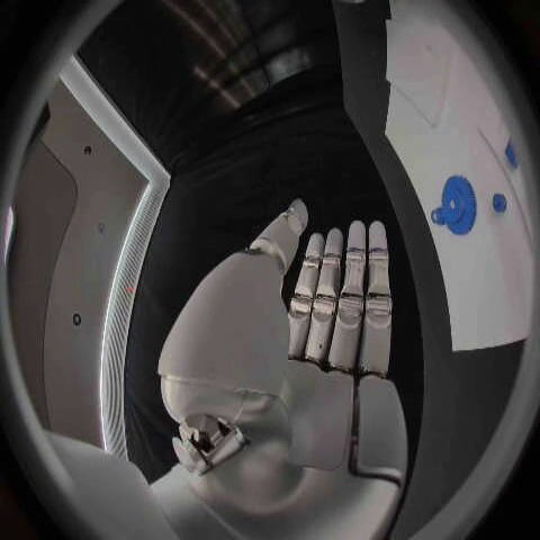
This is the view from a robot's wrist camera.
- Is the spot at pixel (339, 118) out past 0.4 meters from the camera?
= Yes
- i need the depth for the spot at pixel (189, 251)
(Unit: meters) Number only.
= 0.971
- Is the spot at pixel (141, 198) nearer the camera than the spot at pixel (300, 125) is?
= No
